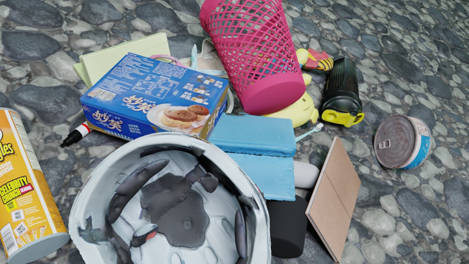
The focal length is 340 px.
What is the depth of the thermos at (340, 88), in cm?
86.1
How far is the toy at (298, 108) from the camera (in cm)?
77.8
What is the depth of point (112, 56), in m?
0.650
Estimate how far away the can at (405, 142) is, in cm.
79.6
